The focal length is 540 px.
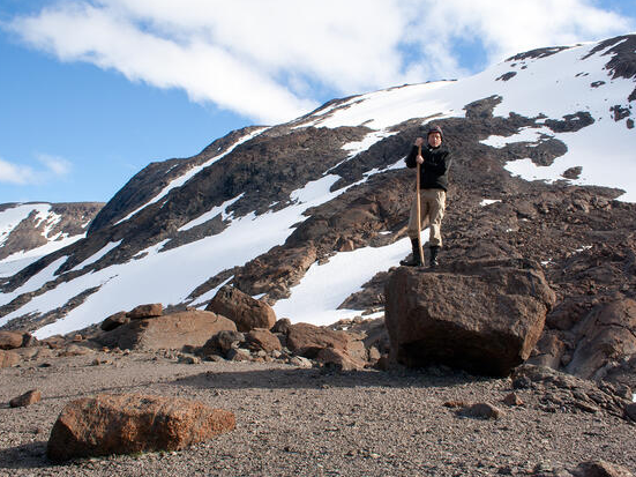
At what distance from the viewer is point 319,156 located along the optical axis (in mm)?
50282

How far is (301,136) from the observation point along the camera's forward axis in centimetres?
5475

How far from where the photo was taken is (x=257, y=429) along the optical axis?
200 inches

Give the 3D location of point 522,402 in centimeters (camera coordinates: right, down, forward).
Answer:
(228, 183, 588)

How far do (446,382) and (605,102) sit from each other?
48.1 metres

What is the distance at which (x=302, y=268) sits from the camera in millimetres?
28197

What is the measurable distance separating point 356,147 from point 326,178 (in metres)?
7.75

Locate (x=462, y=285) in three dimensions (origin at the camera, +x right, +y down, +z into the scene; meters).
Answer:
(1.91, 0.62, 7.00)

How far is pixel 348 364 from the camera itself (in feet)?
27.9

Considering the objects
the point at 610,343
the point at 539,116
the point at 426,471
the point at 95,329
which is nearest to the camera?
the point at 426,471

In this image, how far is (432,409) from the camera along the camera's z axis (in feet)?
18.5

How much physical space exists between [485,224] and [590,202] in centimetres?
693

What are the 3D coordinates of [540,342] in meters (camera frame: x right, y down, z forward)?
(5.47, 2.55, 12.94)

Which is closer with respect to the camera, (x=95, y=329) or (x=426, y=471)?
(x=426, y=471)

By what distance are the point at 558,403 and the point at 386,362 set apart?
2.72 m

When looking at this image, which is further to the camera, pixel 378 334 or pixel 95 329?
pixel 95 329

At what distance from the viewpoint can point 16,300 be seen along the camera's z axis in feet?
147

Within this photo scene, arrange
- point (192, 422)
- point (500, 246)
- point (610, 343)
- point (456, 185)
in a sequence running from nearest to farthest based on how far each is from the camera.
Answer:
point (192, 422) < point (610, 343) < point (500, 246) < point (456, 185)

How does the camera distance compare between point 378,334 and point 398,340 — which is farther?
point 378,334

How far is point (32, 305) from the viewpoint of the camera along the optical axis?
137 ft

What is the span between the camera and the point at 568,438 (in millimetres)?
4846

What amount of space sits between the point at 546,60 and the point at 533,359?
213 feet

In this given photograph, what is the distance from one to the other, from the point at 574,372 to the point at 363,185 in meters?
28.1
